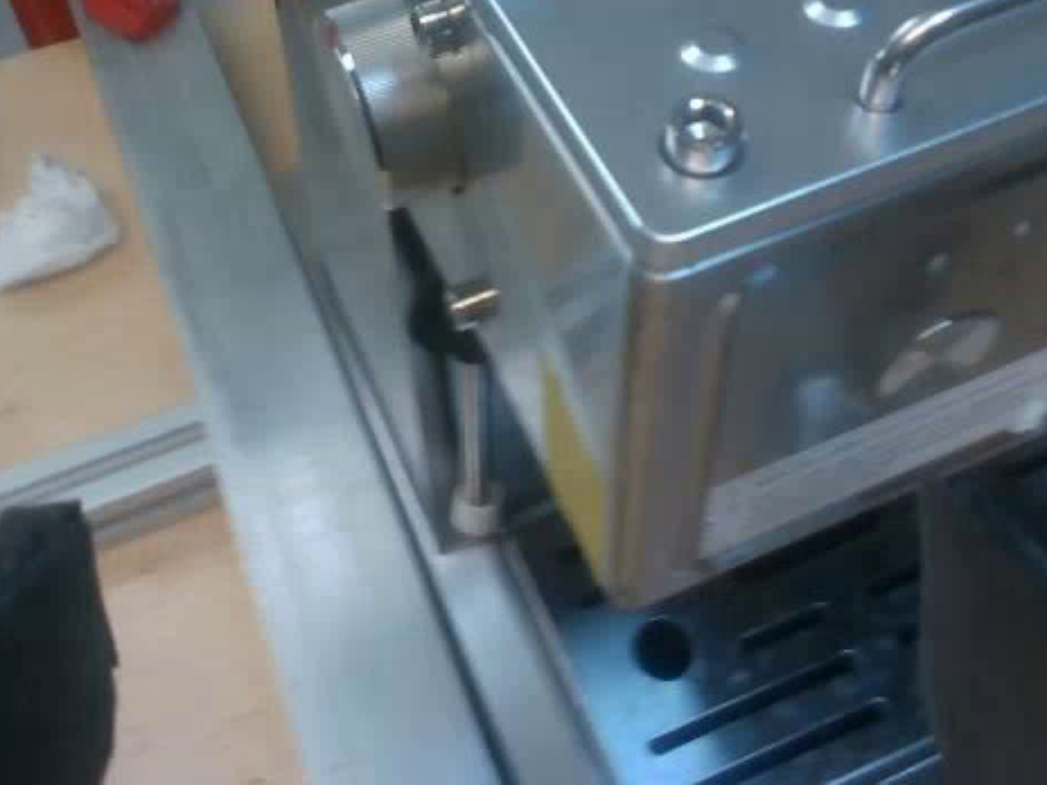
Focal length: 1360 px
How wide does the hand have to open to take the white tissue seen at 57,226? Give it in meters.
0.038 m
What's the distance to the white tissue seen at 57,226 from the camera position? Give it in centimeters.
56.8 cm
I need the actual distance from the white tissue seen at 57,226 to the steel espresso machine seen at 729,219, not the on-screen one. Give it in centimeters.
45.5 cm
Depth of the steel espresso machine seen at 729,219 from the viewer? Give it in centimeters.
16.0 cm
